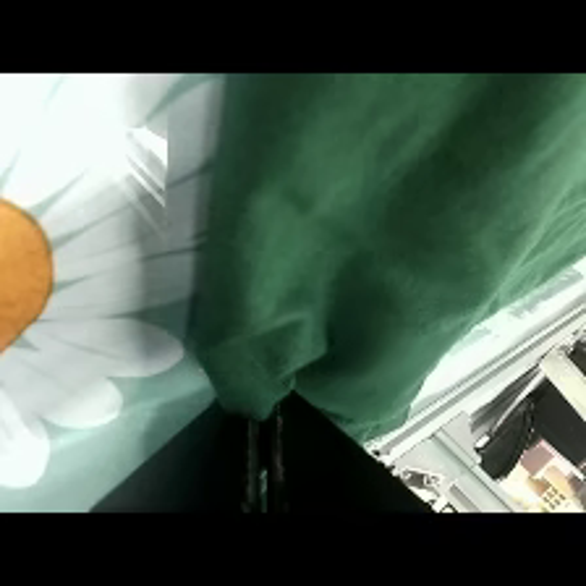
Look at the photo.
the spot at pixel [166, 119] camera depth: 9.7 centimetres
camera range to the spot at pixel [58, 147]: 8.9 centimetres
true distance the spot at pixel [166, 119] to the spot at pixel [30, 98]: 2.2 centimetres
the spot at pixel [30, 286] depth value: 10.2 centimetres
